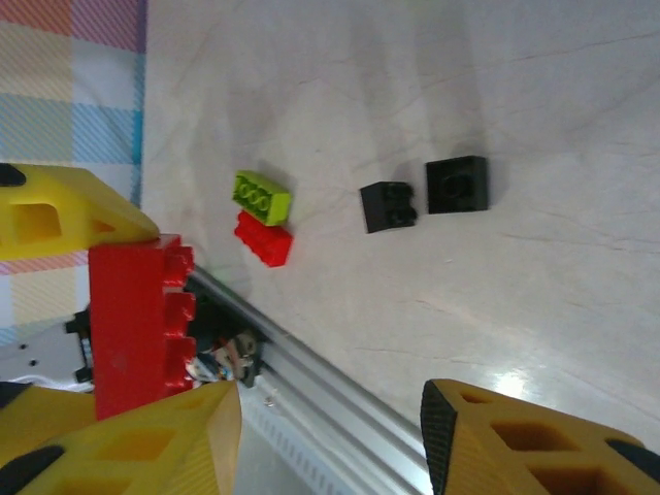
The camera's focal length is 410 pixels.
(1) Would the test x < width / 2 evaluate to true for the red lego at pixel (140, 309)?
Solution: yes
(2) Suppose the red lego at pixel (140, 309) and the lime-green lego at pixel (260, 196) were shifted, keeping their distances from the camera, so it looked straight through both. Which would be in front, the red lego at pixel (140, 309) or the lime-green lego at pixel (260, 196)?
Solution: the red lego
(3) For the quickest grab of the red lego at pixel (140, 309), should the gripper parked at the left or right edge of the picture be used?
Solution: left
